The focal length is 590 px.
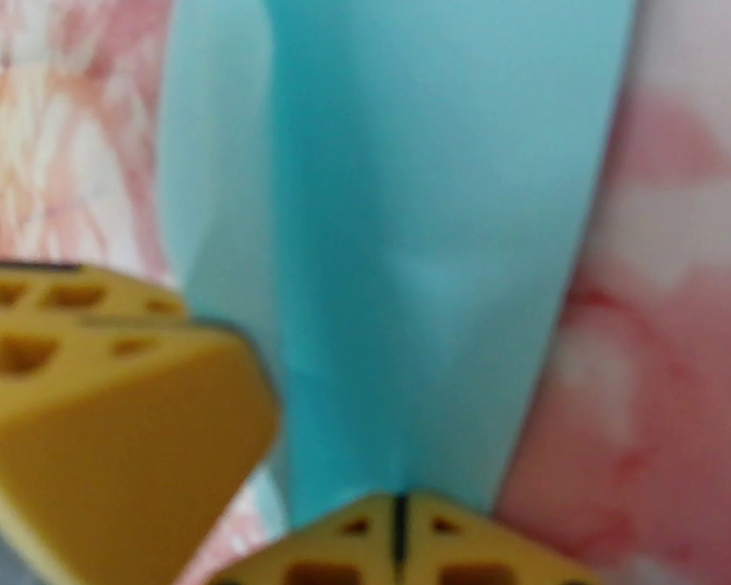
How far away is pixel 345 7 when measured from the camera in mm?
72

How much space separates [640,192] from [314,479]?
2.90 inches

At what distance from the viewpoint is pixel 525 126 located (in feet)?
0.203

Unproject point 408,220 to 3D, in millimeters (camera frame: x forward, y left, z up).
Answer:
(75, -5, 9)

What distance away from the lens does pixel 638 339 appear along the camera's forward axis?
6.2 centimetres

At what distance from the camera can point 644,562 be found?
0.220ft

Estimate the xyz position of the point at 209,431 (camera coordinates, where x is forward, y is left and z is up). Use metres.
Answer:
(0.064, 0.018, -0.016)

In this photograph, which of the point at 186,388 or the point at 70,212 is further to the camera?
the point at 70,212

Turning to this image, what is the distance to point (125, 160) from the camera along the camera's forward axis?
14.8cm

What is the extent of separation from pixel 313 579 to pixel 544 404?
0.041 m

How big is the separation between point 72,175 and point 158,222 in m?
0.078

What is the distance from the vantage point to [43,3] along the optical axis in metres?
0.193

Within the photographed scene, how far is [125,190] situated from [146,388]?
0.111 meters

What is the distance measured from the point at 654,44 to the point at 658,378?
0.038 m

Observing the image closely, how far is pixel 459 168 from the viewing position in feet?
0.223

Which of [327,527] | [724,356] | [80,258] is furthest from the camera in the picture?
[80,258]

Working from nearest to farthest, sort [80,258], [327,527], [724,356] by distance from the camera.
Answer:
[724,356]
[327,527]
[80,258]

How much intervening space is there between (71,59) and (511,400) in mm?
182

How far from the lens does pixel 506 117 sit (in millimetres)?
63

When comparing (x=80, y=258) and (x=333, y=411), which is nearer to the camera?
(x=333, y=411)

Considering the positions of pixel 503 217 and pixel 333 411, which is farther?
pixel 333 411

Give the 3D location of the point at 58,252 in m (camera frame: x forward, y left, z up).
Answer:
(0.222, 0.132, 0.014)

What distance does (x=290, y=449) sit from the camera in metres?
0.102
